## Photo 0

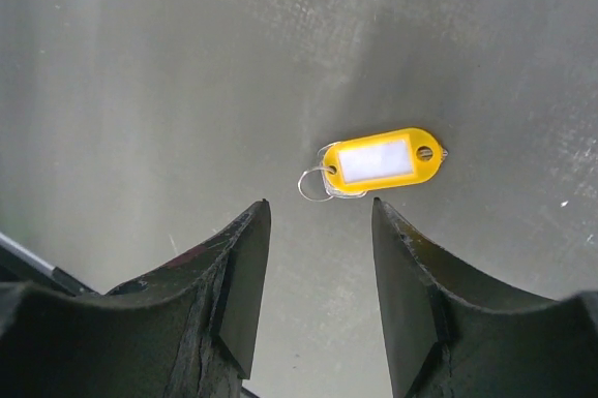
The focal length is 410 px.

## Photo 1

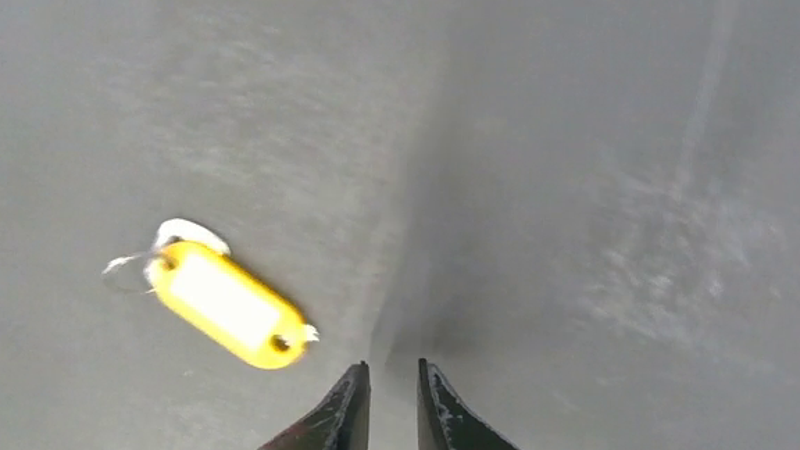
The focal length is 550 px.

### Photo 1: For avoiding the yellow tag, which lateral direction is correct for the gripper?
Right.

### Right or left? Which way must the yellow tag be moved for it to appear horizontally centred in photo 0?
Left.

